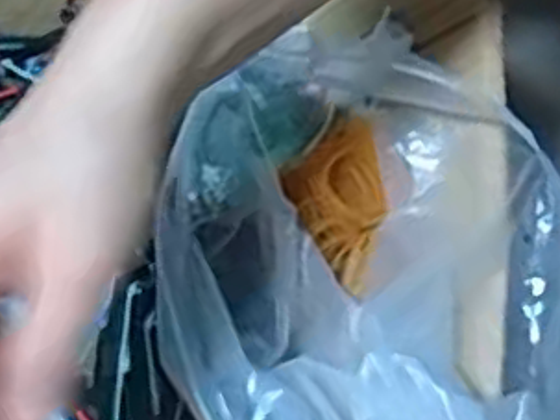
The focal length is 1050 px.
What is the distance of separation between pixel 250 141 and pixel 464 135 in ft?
0.345

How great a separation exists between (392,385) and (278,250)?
9.2cm

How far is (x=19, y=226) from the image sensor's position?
0.305m

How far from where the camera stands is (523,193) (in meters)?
0.449

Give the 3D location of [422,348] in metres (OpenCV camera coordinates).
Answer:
(0.057, 0.056, 0.418)

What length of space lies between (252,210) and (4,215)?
0.177m

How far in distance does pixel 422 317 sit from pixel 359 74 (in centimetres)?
14.8

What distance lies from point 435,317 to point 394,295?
0.019 metres

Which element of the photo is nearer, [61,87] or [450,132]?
[61,87]

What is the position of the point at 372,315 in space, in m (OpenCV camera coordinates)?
(0.037, 0.042, 0.421)

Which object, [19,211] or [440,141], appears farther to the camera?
[440,141]

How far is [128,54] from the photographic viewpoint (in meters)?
0.326

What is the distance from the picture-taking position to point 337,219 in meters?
0.486

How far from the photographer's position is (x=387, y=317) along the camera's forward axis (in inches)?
16.71

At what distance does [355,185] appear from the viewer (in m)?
0.497

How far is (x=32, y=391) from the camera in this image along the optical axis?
316 millimetres

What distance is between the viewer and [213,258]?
0.457m

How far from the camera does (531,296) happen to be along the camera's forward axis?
0.444 m

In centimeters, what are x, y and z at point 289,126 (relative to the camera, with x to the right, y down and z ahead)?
(0.5, -4.1, 51.9)

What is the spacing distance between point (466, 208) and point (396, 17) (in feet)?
0.367
